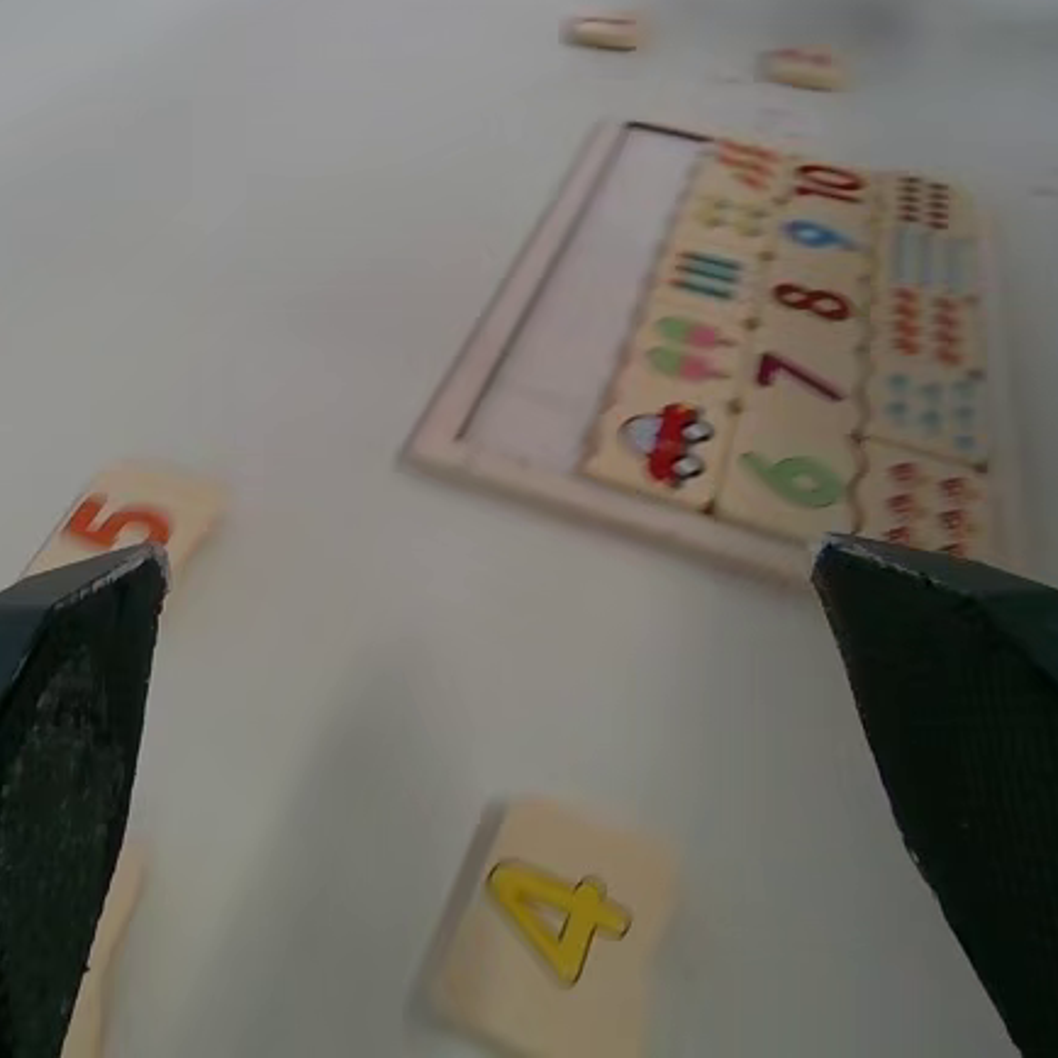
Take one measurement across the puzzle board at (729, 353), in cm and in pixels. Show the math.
Physical span ≈ 12.9 cm
Edges: (491, 308), (1001, 405)
Span in pixels = √((1001 - 491)² + (405 - 308)²) = 519 px
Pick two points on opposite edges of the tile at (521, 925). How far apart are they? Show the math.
Physical span ≈ 3.1 cm
Edges: (446, 910), (653, 953)
Span in pixels = √((653 - 446)² + (953 - 910)²) = 211 px
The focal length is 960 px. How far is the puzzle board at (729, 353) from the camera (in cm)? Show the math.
Distance = focal length · physical span / span in pixels = 960 · 12.9 / 519 = 23.9 cm
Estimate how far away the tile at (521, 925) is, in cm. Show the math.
Distance = focal length · physical span / span in pixels = 960 · 3.1 / 211 = 14.1 cm
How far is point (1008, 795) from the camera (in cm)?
7.0
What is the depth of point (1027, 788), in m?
0.068
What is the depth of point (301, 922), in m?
0.139
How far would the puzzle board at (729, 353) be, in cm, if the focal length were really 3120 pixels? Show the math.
Distance = focal length · physical span / span in pixels = 3120 · 12.9 / 519 = 77.5 cm
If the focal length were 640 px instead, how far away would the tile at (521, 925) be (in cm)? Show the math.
Distance = focal length · physical span / span in pixels = 640 · 3.1 / 211 = 9.4 cm
